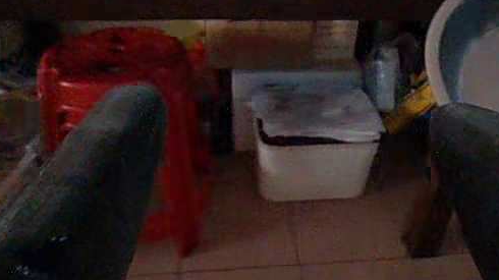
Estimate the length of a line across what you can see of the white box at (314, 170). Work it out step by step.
True span ≈ 28.7 cm
Endpoints: (258, 167), (367, 174)
Span in pixels = √((367 − 258)² + (174 − 167)²) = 109 px
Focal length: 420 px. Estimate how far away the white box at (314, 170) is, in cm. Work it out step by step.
Depth = focal length × true span / span in pixels = 420 × 28.7 / 109 = 110.6 cm
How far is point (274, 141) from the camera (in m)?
0.990
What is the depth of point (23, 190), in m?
0.063
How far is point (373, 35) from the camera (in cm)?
121.5
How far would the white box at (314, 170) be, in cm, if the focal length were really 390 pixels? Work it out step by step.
Depth = focal length × true span / span in pixels = 390 × 28.7 / 109 = 102.7 cm
